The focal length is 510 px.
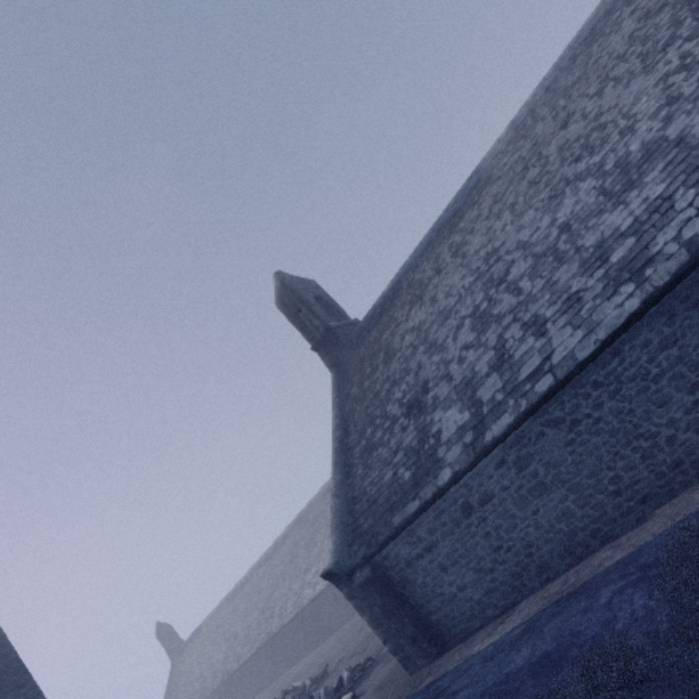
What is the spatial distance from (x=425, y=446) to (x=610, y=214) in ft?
20.7

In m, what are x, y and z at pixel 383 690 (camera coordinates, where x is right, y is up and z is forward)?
(0.92, -8.99, 12.73)

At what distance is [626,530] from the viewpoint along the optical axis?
8.93 meters

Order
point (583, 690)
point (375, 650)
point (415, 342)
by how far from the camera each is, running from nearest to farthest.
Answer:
point (583, 690), point (415, 342), point (375, 650)

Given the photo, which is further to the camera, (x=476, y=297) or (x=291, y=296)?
(x=291, y=296)

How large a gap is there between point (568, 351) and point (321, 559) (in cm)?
3316

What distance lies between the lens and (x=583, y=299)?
9.45 m

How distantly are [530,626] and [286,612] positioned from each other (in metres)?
35.2

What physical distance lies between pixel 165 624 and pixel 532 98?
66808mm

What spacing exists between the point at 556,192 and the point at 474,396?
504 cm

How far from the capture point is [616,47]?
12237 mm

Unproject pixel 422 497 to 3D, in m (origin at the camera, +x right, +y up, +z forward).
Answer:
(1.67, -3.37, 11.23)

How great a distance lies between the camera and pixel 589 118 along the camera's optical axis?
11.8 meters

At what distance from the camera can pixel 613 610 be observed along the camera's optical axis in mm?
6794

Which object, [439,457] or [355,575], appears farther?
[355,575]

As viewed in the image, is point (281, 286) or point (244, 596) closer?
point (281, 286)

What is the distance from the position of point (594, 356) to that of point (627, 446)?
1.76 m

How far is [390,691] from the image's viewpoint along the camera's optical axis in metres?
12.1

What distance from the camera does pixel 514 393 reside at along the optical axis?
10.0 m

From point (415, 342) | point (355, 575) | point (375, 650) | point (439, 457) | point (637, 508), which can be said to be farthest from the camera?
point (375, 650)

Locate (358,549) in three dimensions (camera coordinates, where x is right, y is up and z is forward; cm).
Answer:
(26, -515, 1269)

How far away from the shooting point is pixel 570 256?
10289mm

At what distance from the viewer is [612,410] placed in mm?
8839
